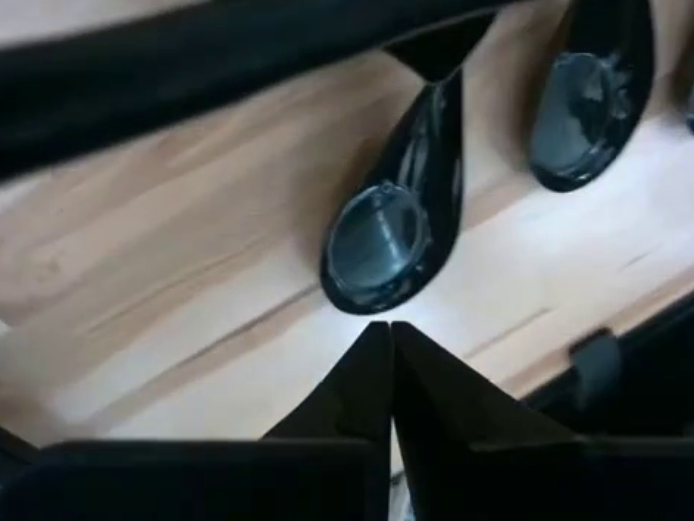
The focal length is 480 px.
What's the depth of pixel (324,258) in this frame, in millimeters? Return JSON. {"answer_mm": 160}
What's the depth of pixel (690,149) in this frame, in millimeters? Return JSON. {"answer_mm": 203}
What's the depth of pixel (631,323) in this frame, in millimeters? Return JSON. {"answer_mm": 258}
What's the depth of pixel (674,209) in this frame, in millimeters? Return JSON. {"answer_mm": 221}
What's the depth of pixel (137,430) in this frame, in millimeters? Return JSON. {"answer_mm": 182}
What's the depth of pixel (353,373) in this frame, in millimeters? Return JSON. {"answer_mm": 78}
